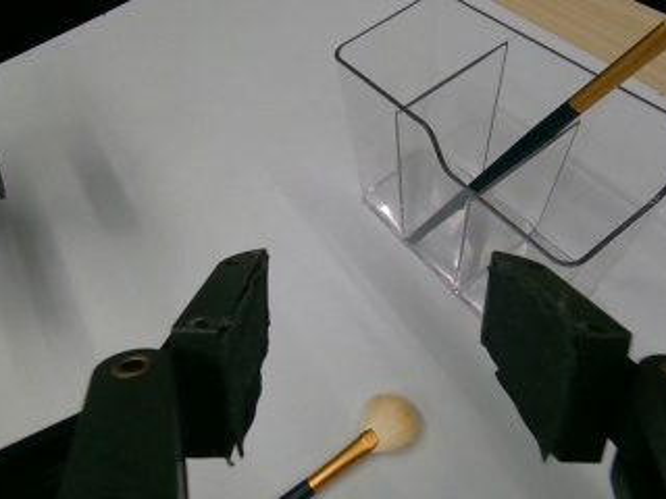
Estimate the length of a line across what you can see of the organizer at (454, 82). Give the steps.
True size ≈ 11.3 cm
Edge pixels: (406, 245), (558, 55)
Size in pixels = sqrt((558 - 406)^2 + (245 - 55)^2) = 243 px
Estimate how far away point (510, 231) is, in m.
0.152
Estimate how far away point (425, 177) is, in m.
0.184
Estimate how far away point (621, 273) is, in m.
0.225
